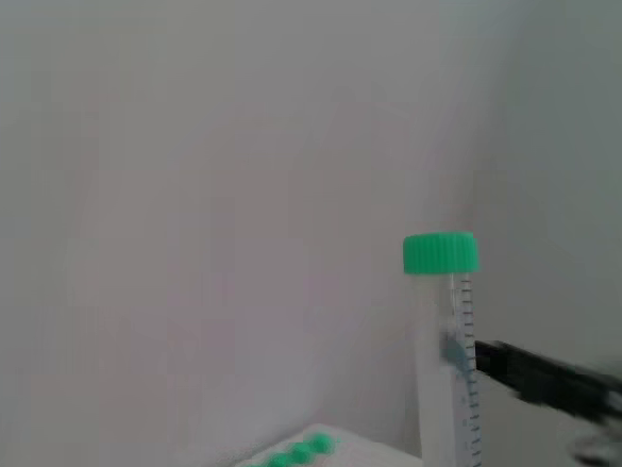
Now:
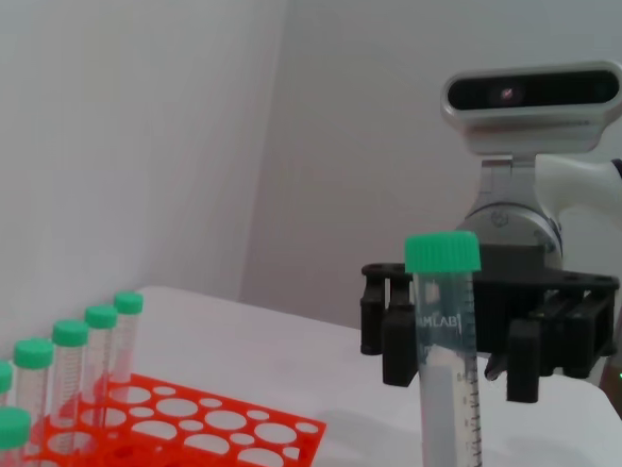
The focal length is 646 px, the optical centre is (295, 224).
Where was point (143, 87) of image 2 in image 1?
[342, 251]
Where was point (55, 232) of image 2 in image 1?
[262, 369]
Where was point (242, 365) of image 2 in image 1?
out of view
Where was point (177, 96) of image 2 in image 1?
[367, 257]
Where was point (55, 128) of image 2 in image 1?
[275, 284]
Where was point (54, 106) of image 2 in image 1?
[277, 267]
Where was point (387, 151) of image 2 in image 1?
[563, 319]
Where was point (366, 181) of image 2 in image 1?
[539, 347]
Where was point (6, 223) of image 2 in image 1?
[231, 359]
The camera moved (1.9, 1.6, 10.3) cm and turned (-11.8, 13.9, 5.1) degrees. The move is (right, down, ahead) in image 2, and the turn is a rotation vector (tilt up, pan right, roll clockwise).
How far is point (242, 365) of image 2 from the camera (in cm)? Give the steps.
In image 1: out of view, so can't triangulate
Estimated depth ≈ 64.2 cm
